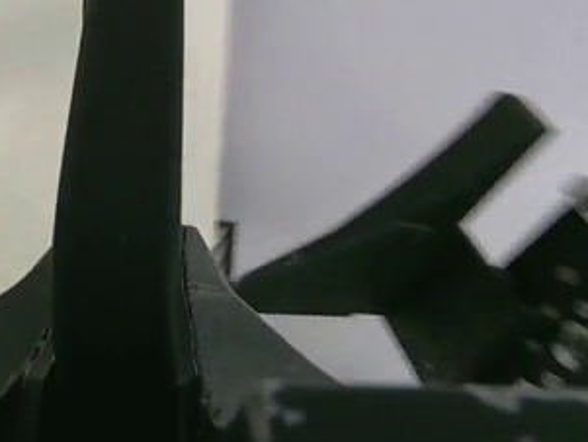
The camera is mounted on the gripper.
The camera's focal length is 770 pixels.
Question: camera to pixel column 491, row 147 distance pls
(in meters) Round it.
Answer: about 0.27 m

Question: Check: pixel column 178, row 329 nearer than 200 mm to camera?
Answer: yes

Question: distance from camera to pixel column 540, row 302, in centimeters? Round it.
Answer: about 26 cm

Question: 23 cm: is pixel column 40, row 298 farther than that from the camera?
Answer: no

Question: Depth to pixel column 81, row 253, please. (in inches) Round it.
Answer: about 3 in

